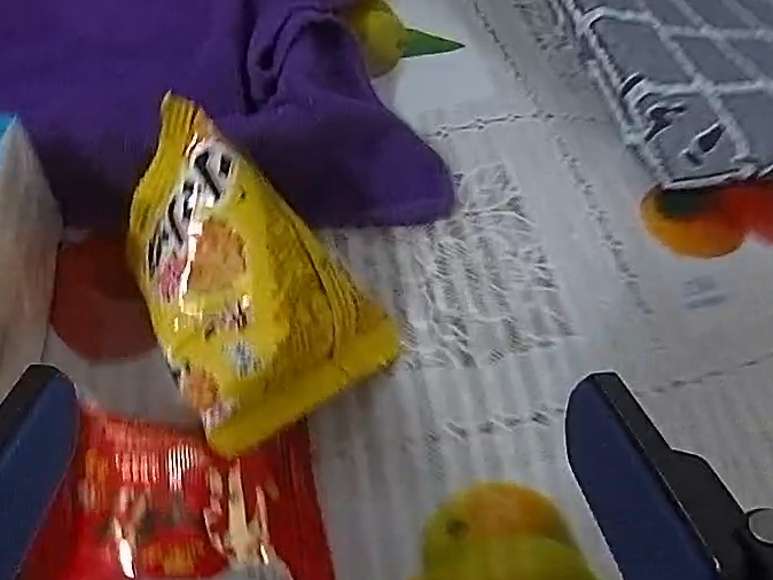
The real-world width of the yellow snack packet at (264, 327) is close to 4.4 cm.
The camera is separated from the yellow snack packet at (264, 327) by 16.3 cm.
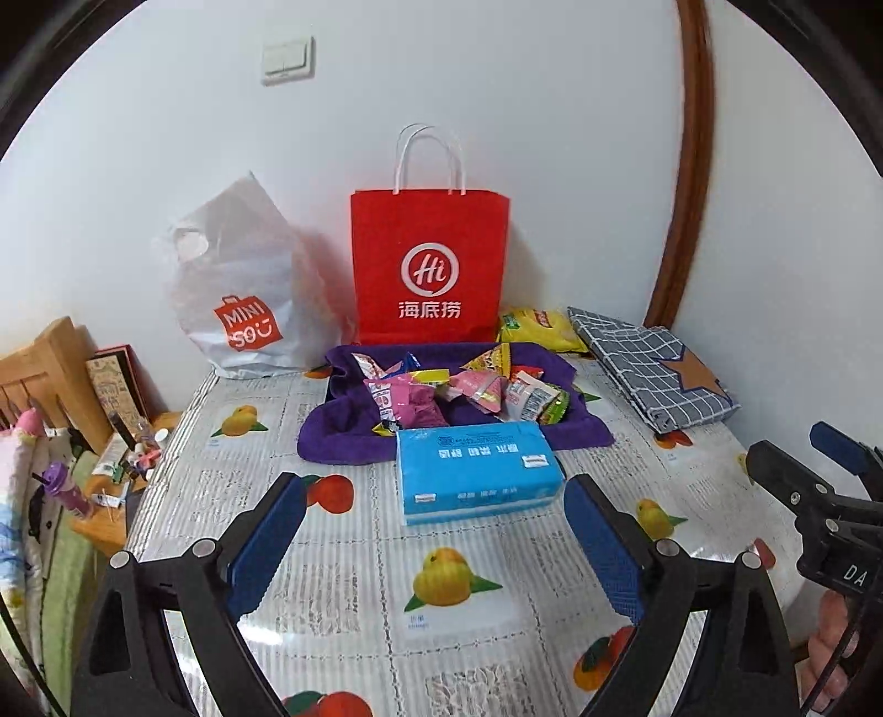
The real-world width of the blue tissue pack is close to 9.2 cm.
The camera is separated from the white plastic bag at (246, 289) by 39.6 cm.
